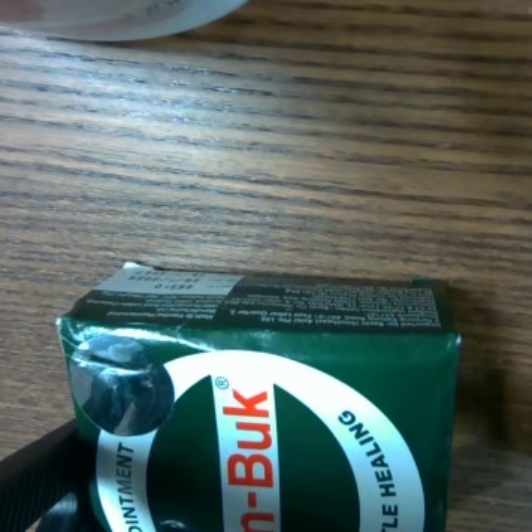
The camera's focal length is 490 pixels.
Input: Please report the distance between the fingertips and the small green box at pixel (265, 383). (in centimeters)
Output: Roughly 2.7cm.
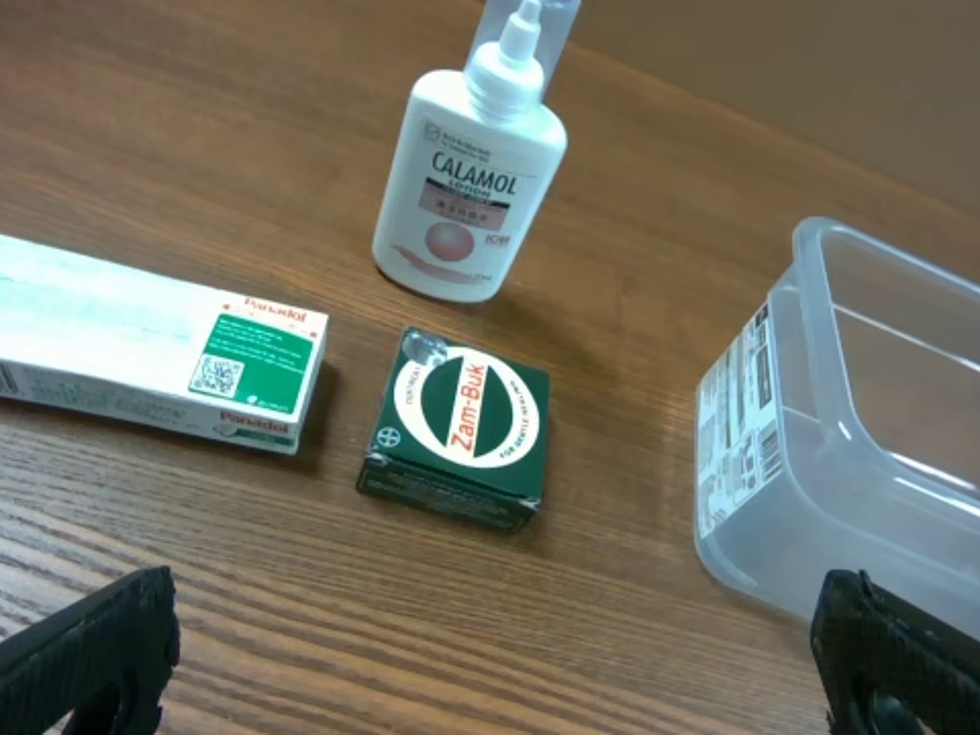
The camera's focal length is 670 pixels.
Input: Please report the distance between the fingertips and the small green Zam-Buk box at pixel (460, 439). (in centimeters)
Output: Roughly 13.8cm.
